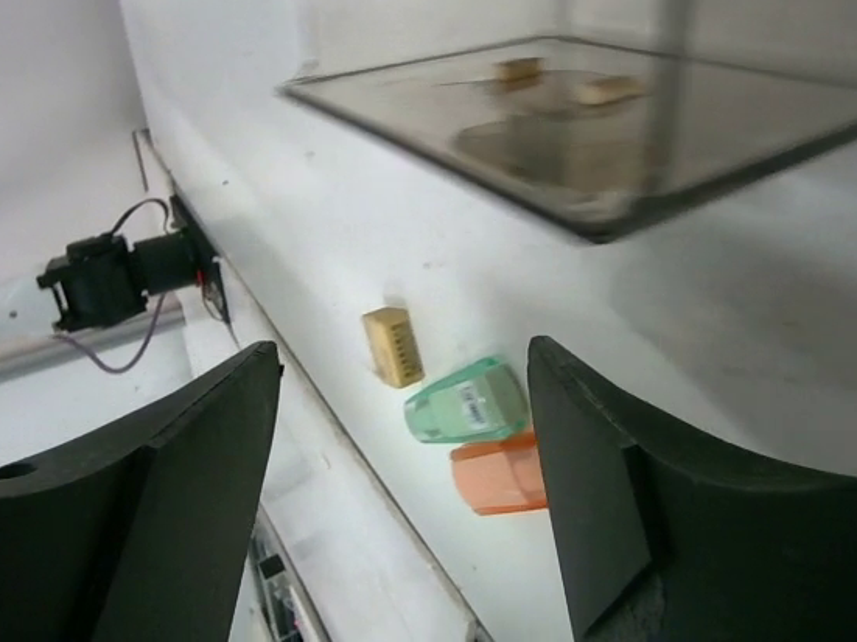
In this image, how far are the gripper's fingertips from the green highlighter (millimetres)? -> The green highlighter is 64 mm away.
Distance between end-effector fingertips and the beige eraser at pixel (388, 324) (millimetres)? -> approx 114 mm
